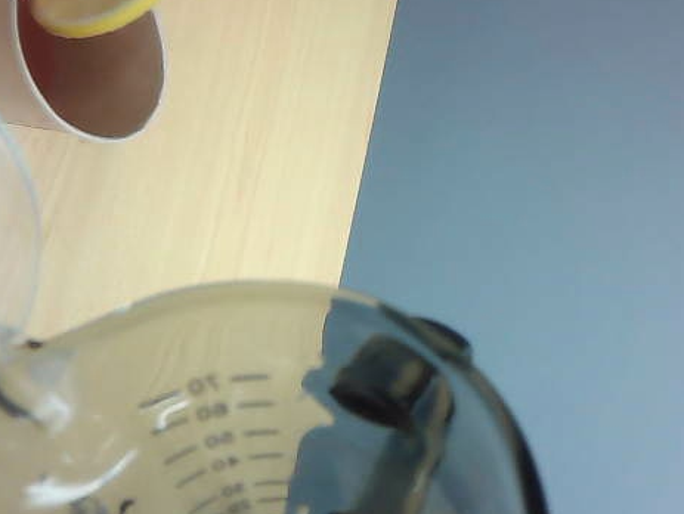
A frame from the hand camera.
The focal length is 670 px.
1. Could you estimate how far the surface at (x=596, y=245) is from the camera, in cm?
58.3 cm or so.
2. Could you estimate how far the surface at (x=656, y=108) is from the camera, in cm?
59.0 cm or so.
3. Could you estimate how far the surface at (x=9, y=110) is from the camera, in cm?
26.2 cm or so.
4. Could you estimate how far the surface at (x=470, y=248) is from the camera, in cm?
63.1 cm or so.
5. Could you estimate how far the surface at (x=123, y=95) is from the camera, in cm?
29.8 cm or so.
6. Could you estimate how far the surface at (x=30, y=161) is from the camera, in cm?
34.9 cm or so.
